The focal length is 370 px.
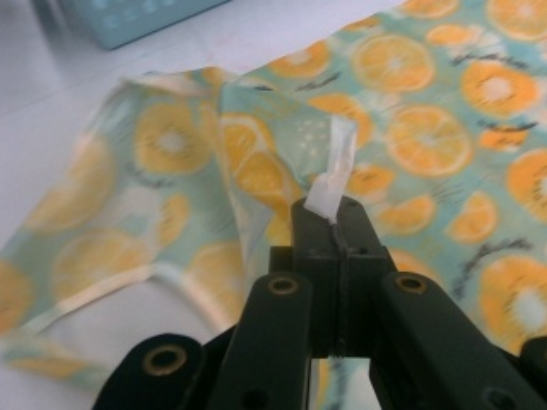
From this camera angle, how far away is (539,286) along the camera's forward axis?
171 millimetres

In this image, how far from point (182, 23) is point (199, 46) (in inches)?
1.31

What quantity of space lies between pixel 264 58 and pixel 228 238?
142 mm

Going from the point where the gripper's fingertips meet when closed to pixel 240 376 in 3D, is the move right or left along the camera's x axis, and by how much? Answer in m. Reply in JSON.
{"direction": "left", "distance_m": 0.018}

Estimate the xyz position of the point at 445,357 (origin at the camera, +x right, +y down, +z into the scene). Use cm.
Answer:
(2.5, 2.2, 5.2)

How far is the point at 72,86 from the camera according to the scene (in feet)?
0.904

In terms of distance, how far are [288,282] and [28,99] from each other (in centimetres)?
28.3

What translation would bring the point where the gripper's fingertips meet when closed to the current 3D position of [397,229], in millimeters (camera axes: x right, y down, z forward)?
(51, 7, 81)

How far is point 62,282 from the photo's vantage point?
8.00 inches

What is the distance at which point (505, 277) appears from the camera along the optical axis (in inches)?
6.89

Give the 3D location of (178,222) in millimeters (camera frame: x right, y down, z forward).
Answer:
(-52, 10, 207)

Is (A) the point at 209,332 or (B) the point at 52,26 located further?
(B) the point at 52,26

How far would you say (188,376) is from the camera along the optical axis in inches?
2.15

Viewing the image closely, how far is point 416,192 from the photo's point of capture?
20.2cm

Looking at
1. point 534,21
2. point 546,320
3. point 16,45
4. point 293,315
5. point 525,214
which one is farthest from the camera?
point 16,45

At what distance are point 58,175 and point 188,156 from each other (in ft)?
0.287

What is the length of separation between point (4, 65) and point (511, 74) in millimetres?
368

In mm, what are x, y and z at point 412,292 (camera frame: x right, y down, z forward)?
(26, 17, 69)

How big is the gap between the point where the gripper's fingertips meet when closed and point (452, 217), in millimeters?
114

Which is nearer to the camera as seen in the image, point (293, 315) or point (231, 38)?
point (293, 315)

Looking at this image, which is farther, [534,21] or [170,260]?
[534,21]

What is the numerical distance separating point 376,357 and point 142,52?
0.930 feet

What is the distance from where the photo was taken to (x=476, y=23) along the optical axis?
25.5cm

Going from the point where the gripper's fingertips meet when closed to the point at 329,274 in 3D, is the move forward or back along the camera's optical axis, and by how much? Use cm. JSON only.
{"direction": "back", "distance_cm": 3.1}

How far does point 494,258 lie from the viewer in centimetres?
17.9

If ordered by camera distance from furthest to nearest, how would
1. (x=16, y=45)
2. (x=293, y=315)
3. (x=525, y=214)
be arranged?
(x=16, y=45), (x=525, y=214), (x=293, y=315)

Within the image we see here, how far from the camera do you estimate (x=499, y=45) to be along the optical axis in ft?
0.806
